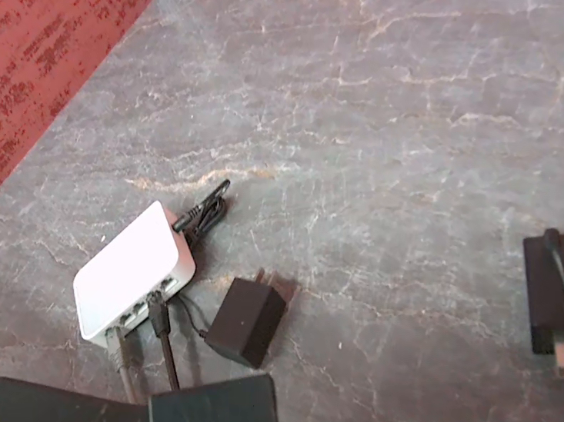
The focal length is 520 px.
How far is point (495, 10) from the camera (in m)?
0.420
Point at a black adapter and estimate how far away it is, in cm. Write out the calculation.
Position in the image: (555, 250)
Edge pixels: (552, 229), (562, 333)
Apparent span = sqrt((562 - 552)^2 + (333 - 229)^2) = 104 px
Actual span ≈ 4.9 cm
Distance = focal length * actual span / apparent span = 520 * 4.9 / 104 = 24.5 cm
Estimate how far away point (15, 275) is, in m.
0.540
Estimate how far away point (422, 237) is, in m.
0.344
